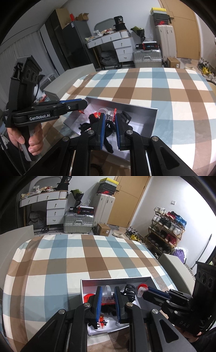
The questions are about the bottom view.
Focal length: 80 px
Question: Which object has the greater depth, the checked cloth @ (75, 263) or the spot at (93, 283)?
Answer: the checked cloth @ (75, 263)

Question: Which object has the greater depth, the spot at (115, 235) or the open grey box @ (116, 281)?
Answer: the spot at (115, 235)

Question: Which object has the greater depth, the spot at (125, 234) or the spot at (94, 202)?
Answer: the spot at (125, 234)

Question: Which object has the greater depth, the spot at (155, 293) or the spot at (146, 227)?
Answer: the spot at (146, 227)

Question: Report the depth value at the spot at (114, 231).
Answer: approx. 1.71m

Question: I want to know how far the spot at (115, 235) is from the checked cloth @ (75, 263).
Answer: approx. 1.40m

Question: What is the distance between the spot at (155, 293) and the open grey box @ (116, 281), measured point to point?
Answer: approx. 0.09m

